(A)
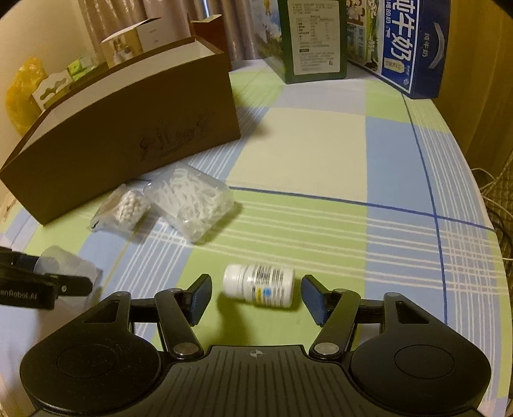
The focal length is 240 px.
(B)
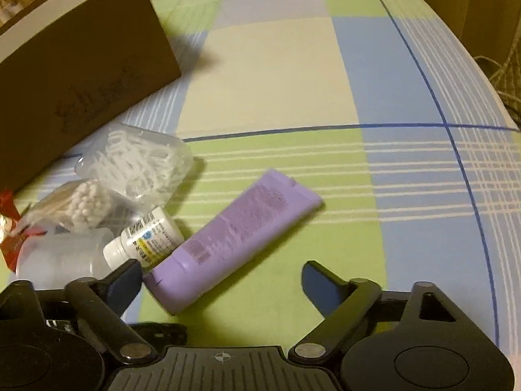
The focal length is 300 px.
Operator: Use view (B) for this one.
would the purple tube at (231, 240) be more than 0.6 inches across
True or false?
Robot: true
